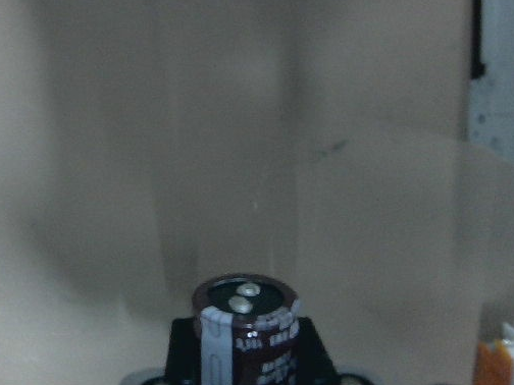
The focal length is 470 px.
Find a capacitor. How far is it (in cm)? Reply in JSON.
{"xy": [245, 313], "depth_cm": 13.1}
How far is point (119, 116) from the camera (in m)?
0.156
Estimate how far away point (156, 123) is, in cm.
15.7
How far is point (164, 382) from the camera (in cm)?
11.4
